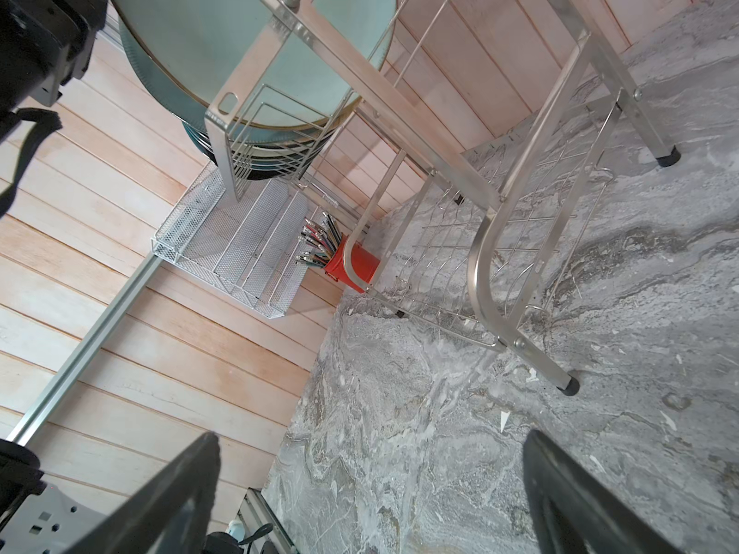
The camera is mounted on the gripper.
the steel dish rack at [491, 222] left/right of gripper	right
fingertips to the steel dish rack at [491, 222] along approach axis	6 inches
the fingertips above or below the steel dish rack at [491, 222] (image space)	below
